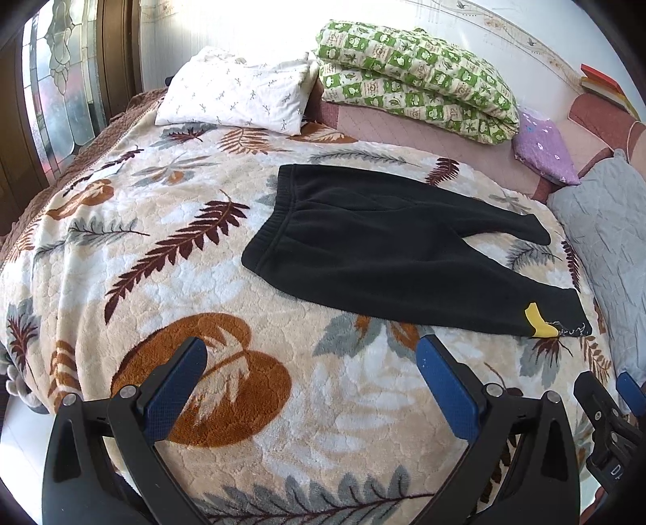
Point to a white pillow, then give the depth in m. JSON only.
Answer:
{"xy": [238, 93], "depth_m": 0.447}

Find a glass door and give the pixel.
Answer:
(57,93)

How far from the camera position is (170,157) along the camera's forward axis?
16.05 inches

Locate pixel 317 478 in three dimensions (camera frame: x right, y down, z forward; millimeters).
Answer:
(4, 148, 125)

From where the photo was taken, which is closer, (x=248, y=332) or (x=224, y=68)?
(x=248, y=332)

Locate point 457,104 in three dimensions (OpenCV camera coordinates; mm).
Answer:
(328, -359, 399)

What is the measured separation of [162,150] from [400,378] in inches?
23.15

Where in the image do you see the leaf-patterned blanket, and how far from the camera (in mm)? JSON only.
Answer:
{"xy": [194, 259], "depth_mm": 241}

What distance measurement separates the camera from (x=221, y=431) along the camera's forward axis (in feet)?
0.45

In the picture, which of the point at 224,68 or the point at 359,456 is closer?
the point at 359,456

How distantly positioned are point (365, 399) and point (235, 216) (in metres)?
0.25

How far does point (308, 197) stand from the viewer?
32.0 centimetres

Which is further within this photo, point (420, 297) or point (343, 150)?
point (343, 150)

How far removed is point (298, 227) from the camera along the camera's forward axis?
0.888 ft

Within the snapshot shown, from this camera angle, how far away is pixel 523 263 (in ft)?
1.00

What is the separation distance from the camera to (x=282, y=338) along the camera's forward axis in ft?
0.65

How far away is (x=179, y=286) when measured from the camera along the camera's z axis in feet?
0.70

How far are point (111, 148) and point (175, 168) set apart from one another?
1.046ft

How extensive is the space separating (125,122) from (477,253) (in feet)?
2.89

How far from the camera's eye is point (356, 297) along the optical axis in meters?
0.23
